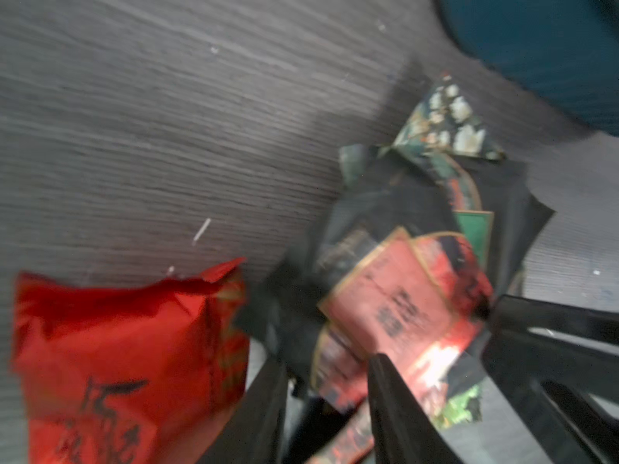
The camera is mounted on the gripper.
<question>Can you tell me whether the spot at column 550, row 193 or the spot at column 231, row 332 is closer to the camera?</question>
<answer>the spot at column 231, row 332</answer>
